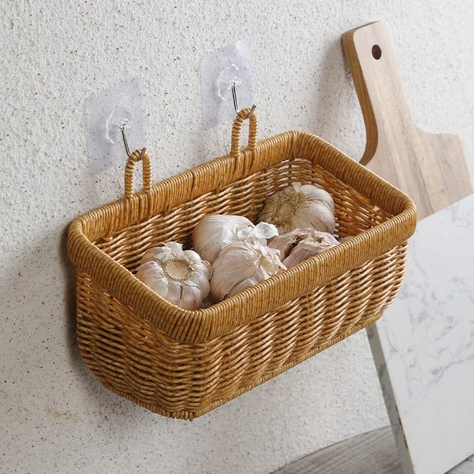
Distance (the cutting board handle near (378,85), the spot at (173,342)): 34.5 cm
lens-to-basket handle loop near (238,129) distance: 87.3 cm
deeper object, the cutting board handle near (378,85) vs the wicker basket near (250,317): the cutting board handle
